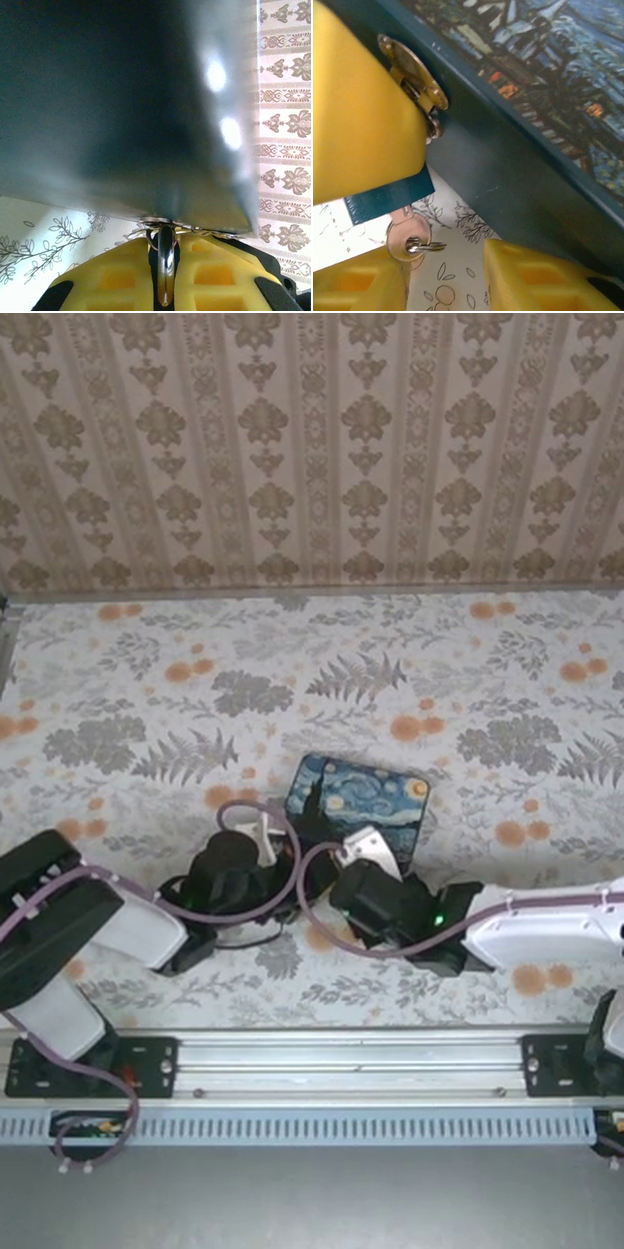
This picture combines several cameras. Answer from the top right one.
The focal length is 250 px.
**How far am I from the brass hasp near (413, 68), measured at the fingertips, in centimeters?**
6.7 centimeters

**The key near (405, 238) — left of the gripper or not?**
yes

